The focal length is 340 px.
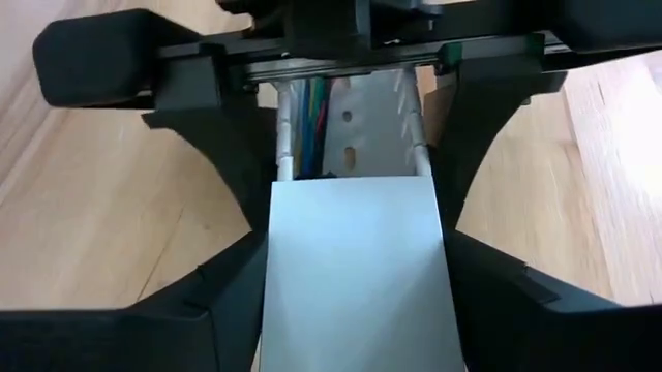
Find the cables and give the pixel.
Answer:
(308, 114)

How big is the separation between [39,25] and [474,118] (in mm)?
285

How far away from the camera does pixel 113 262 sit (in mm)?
152

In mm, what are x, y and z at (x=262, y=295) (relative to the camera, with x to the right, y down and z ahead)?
(-19, 30, 92)

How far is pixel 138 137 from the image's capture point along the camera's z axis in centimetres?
18.0

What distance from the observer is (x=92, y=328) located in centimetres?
3.5

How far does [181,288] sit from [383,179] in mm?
61

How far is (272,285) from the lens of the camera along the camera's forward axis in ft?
0.288

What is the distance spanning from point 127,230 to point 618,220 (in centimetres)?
21.9

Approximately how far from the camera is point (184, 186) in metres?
0.165

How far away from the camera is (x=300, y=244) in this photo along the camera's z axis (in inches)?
3.63

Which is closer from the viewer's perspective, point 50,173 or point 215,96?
point 215,96

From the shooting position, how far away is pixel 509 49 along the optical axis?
0.312 feet

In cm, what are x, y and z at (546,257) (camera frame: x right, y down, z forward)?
(8.9, 2.9, 13.7)

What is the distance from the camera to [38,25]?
22.6 cm

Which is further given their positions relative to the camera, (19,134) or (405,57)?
(19,134)

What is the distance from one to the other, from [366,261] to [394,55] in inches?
2.43

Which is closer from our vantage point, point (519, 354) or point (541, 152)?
point (519, 354)
